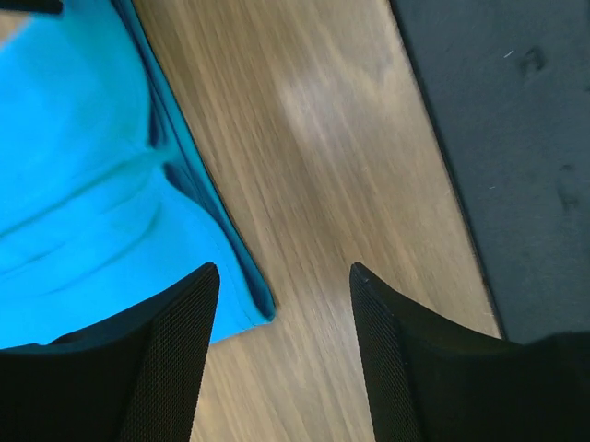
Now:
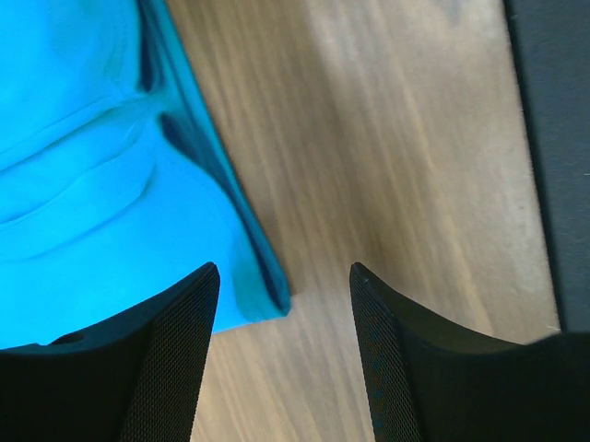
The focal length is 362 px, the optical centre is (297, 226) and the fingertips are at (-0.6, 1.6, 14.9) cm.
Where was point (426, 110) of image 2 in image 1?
[367, 147]
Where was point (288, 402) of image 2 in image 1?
[279, 407]
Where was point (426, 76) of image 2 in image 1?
[364, 122]
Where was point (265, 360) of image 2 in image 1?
[256, 368]
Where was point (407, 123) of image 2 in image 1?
[354, 157]
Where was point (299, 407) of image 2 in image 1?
[288, 410]
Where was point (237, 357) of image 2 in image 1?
[232, 368]
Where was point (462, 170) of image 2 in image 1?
[400, 191]
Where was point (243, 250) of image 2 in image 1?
[232, 268]
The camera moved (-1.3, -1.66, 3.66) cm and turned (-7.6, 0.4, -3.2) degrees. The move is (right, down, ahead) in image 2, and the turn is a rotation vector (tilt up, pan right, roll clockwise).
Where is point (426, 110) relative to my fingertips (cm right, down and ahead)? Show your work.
Same point in image 1: (367, 147)
Lens distortion: small
Corrected for the turn = (367, 147) rotated by (7.6, -0.4, 3.2) degrees = (373, 99)
Disparity in x = 373 - 426 = -53 px
Pixels from centre = 373 - 297 = 76 px
Depth = (focal length * move right - pixels from centre * move ahead) / disparity = (362 * (-1.3) - 76 * 3.66) / (-53) = (-470.6 - 278.16) / (-53) = -748.76 / (-53) = 14.1 cm
Right of the camera = (x - centre x) * depth / focal length = (426 - 297) * 14.1 / 362 = 5.0 cm
Down from the camera = (y - centre y) * depth / focal length = (110 - 226) * 14.1 / 362 = -4.5 cm
From the fingertips = (right, down, depth) - fingertips = (5.0, -4.5, 14.1) - (-0.6, 1.6, 14.9) = (5.6, -6.1, -0.8) cm
Between the fingers? no
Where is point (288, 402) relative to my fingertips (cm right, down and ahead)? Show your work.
Same point in image 1: (279, 407)
Lens distortion: small
Corrected for the turn = (279, 407) rotated by (7.6, -0.4, 3.2) degrees = (269, 349)
Disparity in y = 349 - 402 = -53 px
Pixels from centre = 349 - 226 = 123 px
Depth = (focal length * move down - pixels from centre * move ahead) / disparity = (362 * (-1.66) - 123 * 3.66) / (-53) = (-600.92 - 450.18) / (-53) = -1051.1 / (-53) = 19.8 cm
Right of the camera ≈ -0.5 cm
Down from the camera ≈ 9.8 cm
From the fingertips = (right, down, depth) - fingertips = (-0.5, 9.8, 19.8) - (-0.6, 1.6, 14.9) = (0.1, 8.2, 4.9) cm
Between the fingers? no
